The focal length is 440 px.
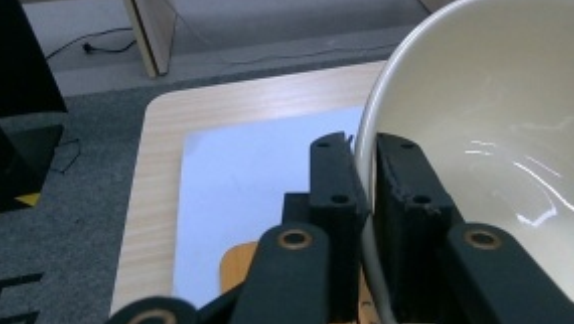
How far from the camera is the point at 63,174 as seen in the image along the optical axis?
1330 millimetres

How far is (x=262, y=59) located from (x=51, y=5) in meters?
1.270

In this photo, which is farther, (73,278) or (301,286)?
(73,278)

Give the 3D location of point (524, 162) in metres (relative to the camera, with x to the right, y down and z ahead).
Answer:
(0.089, 0.000, 0.156)

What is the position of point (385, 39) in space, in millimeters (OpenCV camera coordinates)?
(414, -513, 1774)

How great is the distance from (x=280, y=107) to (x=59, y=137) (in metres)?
1.269

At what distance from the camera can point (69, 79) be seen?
1728 millimetres

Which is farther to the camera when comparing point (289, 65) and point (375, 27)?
point (375, 27)

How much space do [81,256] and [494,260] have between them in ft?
3.890

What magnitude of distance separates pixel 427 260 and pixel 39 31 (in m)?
2.377

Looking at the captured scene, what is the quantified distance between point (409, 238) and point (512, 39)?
0.104 meters

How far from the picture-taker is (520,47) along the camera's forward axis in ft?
0.472

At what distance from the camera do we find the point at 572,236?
0.494ft

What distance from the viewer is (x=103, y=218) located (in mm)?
1188

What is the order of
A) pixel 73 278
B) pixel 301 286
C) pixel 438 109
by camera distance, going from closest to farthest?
pixel 301 286 < pixel 438 109 < pixel 73 278

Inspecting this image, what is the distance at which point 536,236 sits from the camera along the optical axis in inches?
5.98

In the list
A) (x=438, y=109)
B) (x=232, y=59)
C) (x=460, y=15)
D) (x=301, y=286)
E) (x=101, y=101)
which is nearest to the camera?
(x=301, y=286)

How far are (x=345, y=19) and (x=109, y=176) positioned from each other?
1.212 metres

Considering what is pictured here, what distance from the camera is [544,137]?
154 mm

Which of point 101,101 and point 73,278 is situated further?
point 101,101

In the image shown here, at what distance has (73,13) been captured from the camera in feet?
7.143

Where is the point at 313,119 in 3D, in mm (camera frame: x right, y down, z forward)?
(22, -34, 351)

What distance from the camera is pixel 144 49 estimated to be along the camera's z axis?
5.277ft
